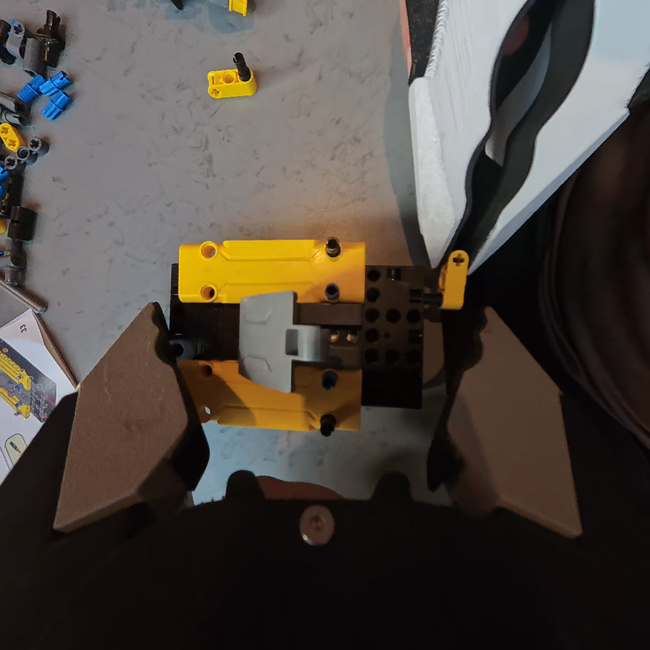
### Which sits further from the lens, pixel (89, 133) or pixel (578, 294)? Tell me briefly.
Pixel (578, 294) is further away.

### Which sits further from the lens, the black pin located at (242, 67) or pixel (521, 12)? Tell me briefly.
The black pin located at (242, 67) is further away.

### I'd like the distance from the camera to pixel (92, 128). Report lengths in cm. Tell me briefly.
Maybe 14.9cm.

